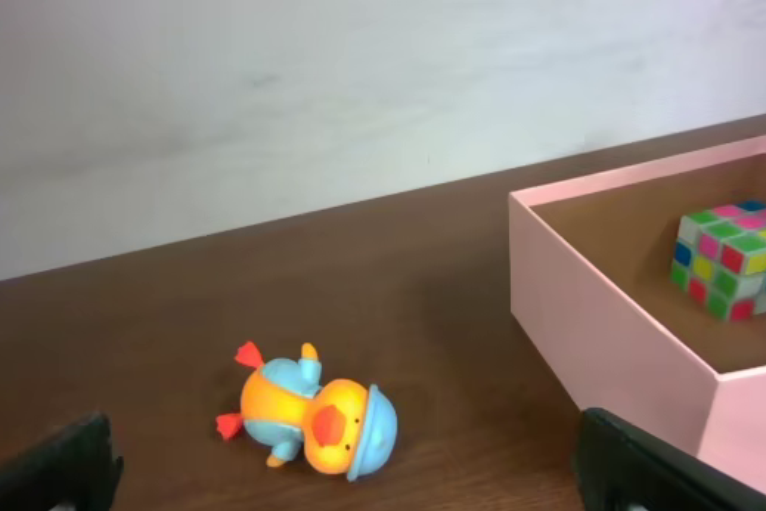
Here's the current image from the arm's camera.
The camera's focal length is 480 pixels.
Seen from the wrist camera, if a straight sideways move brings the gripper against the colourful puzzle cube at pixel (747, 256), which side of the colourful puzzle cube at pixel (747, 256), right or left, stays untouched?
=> right
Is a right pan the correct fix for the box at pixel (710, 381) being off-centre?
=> yes
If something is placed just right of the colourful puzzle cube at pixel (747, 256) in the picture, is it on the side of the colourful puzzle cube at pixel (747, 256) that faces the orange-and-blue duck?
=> no
